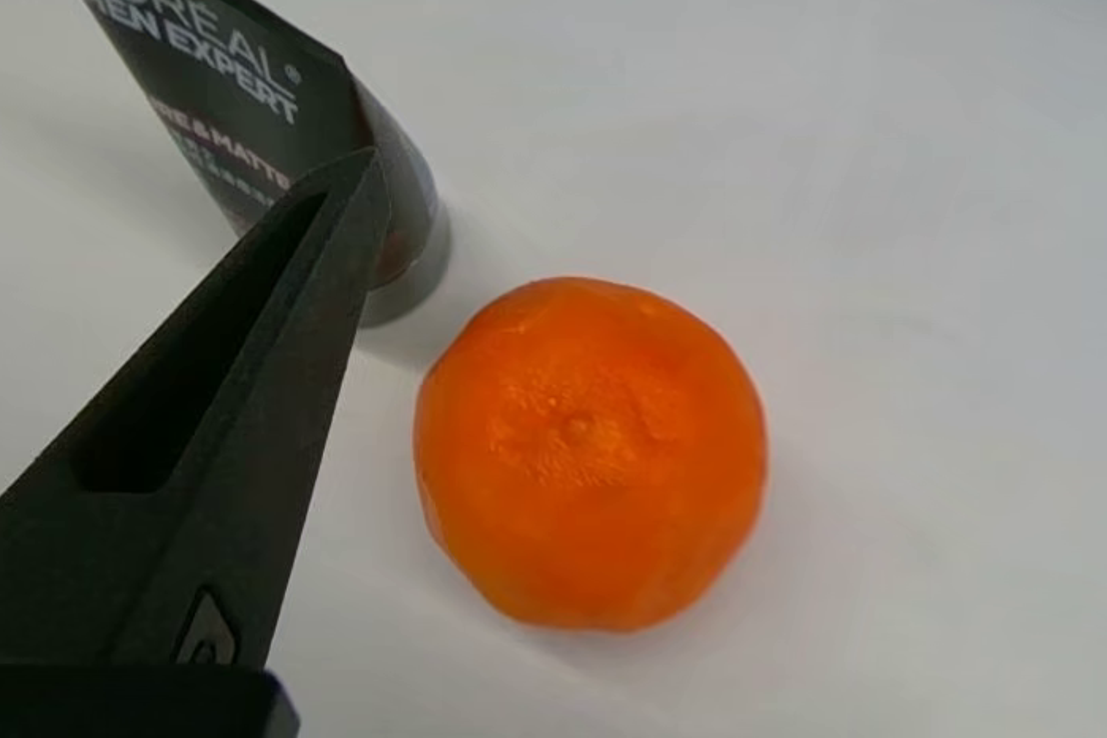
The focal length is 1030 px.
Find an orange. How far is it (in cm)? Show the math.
Position in the image: (588, 404)
Opposite edges: (414, 455), (765, 455)
Size in the image = 765 - 414 = 351 px
Physical size ≈ 7.0 cm
Depth = focal length × physical size / size in the image = 1030 × 7.0 / 351 = 20.5 cm
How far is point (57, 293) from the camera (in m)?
0.279
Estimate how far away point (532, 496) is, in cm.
19.2
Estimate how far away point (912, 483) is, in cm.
26.3
